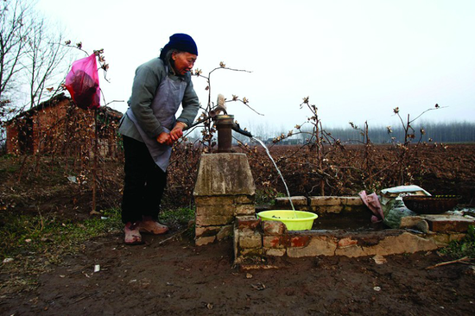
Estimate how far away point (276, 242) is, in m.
2.557
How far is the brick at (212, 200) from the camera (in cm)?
296.9
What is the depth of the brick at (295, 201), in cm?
385.0
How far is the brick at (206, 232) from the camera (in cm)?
299.6
